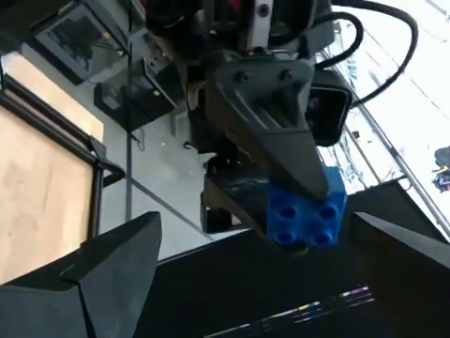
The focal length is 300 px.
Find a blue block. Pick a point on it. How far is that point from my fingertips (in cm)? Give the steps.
Where the fingertips would meet: at (256, 223), depth: about 10.9 cm
Blue block: at (303, 220), depth: about 13.2 cm
Ahead = object depth - fingertip depth = 13.2 - 10.9 = 2.3 cm
Right of the fingertips: about 2.3 cm
Down from the fingertips: about 0.2 cm
Straight-line distance = sqrt(ahead^2 + right^2 + down^2) = sqrt(2.3^2 + 2.3^2 + 0.2^2) = 3.3 cm
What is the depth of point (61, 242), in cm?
61.5
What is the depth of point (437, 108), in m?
3.218
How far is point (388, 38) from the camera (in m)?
3.454
